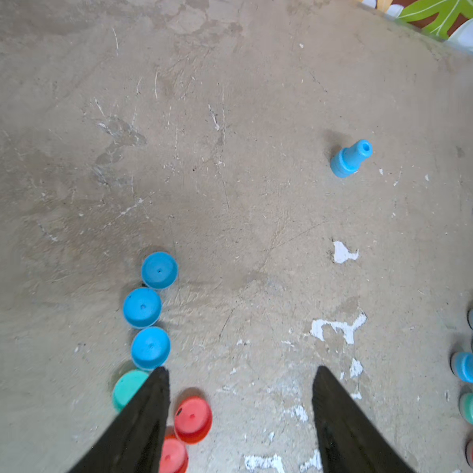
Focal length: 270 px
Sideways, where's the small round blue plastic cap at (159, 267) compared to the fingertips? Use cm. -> left by 6.4
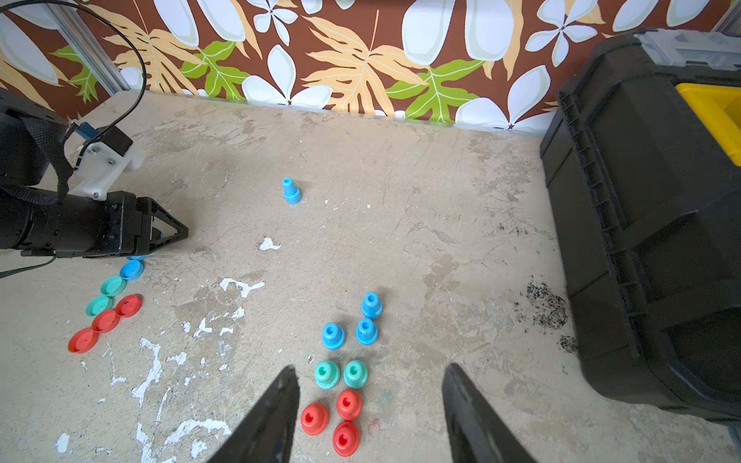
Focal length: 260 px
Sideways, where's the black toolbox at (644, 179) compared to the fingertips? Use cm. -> right by 25.9
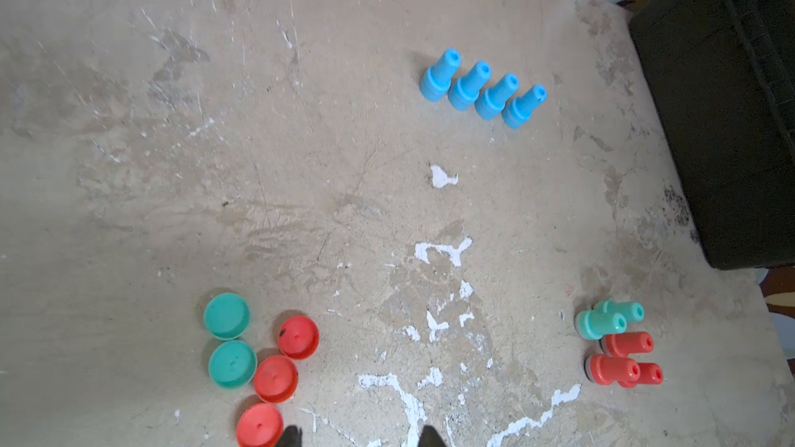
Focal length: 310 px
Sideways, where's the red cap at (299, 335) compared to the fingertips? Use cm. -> left by 4.1
